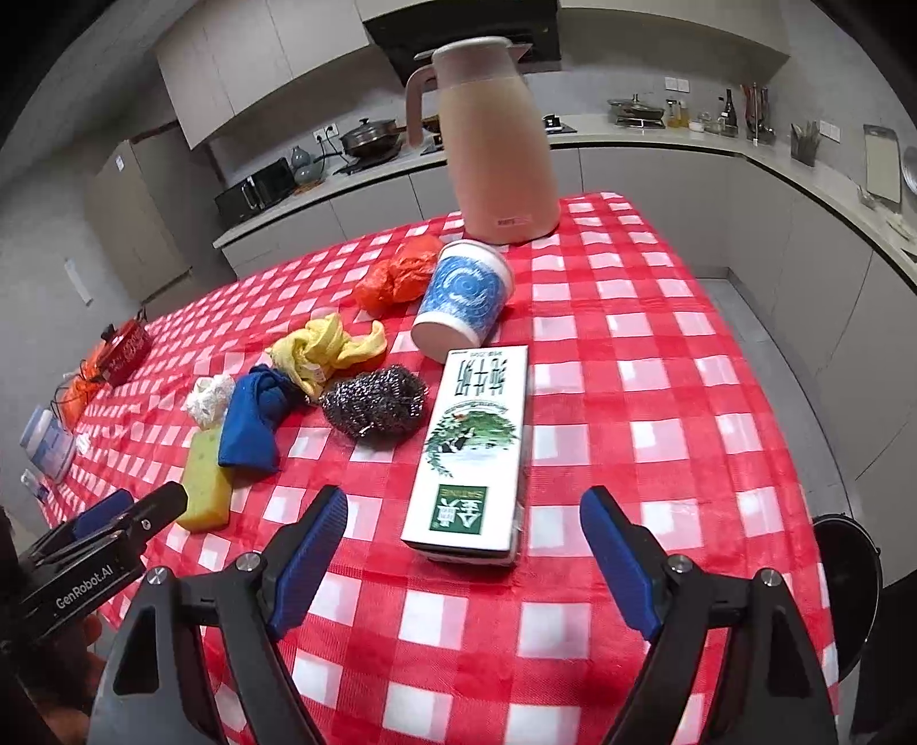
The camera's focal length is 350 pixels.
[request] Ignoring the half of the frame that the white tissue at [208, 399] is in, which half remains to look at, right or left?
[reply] Right
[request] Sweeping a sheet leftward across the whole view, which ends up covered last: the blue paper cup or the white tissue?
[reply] The white tissue
